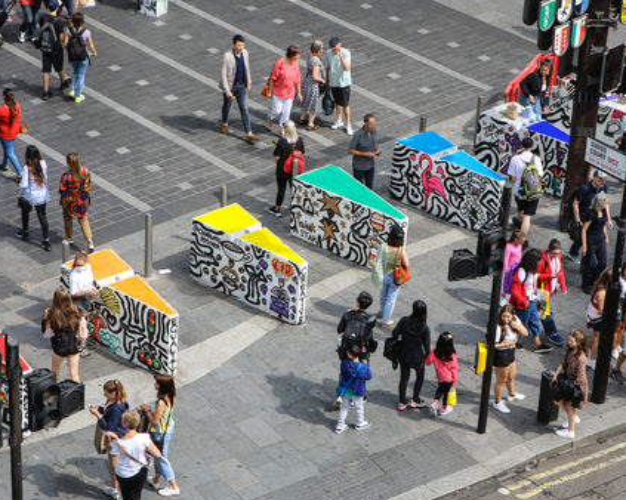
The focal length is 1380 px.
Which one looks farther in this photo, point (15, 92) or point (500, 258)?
point (15, 92)

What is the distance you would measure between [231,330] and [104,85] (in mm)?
8226

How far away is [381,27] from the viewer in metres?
27.9

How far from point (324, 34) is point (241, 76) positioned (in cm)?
508

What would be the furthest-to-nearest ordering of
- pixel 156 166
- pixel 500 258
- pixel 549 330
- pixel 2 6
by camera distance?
pixel 2 6 > pixel 156 166 > pixel 549 330 > pixel 500 258

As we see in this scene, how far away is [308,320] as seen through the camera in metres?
18.5

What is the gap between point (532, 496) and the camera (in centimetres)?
1573

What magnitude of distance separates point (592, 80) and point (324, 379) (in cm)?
622

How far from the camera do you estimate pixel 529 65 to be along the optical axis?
80.6 ft

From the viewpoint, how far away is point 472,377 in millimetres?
17578

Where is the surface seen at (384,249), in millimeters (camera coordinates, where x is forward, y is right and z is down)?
(17864, 916, -10)

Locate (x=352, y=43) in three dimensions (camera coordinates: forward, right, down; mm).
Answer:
(27005, 782, -4041)

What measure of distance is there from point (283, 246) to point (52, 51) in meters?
7.37

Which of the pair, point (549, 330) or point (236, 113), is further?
point (236, 113)

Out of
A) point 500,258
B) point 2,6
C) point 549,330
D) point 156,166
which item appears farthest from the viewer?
point 2,6

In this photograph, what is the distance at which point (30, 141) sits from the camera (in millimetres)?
22831

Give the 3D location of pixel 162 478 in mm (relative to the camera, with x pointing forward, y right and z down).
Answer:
(15299, -1659, 2512)

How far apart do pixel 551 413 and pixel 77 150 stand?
965cm

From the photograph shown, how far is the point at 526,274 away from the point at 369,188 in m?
4.24

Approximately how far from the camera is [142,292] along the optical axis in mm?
17152

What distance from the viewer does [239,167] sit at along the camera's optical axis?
2247 cm

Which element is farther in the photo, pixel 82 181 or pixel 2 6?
pixel 2 6

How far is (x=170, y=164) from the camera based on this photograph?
22.4 metres
